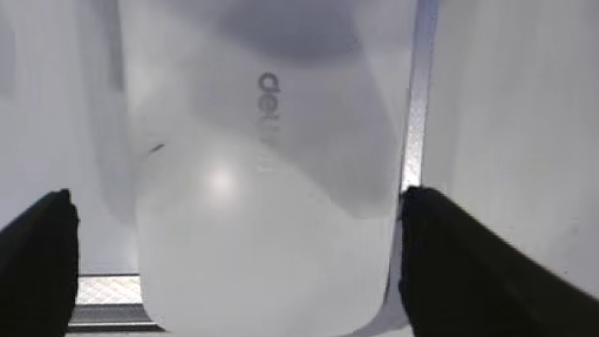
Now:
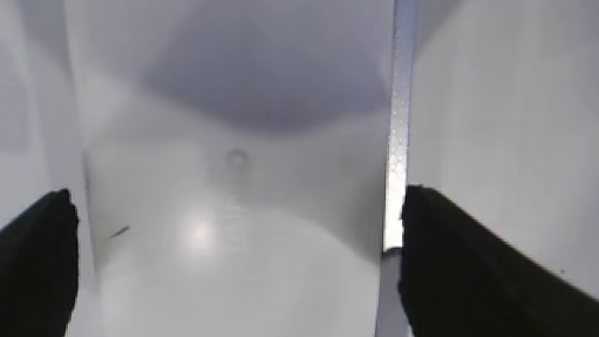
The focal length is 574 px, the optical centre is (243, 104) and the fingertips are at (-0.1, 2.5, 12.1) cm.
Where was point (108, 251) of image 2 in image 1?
[144, 171]
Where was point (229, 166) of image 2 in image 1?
[259, 90]
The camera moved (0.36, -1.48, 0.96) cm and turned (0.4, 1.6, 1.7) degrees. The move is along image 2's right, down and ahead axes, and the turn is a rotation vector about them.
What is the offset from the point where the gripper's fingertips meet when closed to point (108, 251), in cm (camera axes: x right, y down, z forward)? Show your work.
Same point in image 1: (144, 171)
Lens distortion: small
With the camera's turn undone = (144, 171) rotated by (-0.4, -1.6, -1.7) degrees = (129, 179)
Shift in y = 179 - 251 = -72 px
Pixels from centre = 179 - 104 = 75 px
Depth = (focal length × move down - pixels from centre × move ahead) / shift = (574 × (-1.48) - 75 × 0.96) / (-72) = (-849.52 - 72) / (-72) = -921.52 / (-72) = 12.8 cm
Right of the camera = (x - centre x) × depth / focal length = (108 - 243) × 12.8 / 574 = -3.0 cm
Down from the camera = (y - centre y) × depth / focal length = (251 - 104) × 12.8 / 574 = 3.3 cm
From the fingertips = (right, down, depth) - fingertips = (-3.0, 3.3, 12.8) - (-0.1, 2.5, 12.1) = (-2.9, 0.8, 0.7) cm
Between the fingers? maybe
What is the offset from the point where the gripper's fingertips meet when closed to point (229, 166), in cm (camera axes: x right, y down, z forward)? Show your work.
Same point in image 1: (259, 90)
Lens distortion: small
With the camera's turn undone = (259, 90) rotated by (-0.4, -1.6, -1.7) degrees = (243, 94)
Shift in y = 94 - 166 = -72 px
Pixels from centre = 94 - 104 = -10 px
Depth = (focal length × move down - pixels from centre × move ahead) / shift = (574 × (-1.48) - (-10) × 0.96) / (-72) = (-849.52 - (-9.6)) / (-72) = -839.92 / (-72) = 11.7 cm
Right of the camera = (x - centre x) × depth / focal length = (229 - 243) × 11.7 / 574 = -0.3 cm
Down from the camera = (y - centre y) × depth / focal length = (166 - 104) × 11.7 / 574 = 1.3 cm
From the fingertips = (right, down, depth) - fingertips = (-0.3, 1.3, 11.7) - (-0.1, 2.5, 12.1) = (-0.2, -1.2, -0.4) cm
Between the fingers? maybe
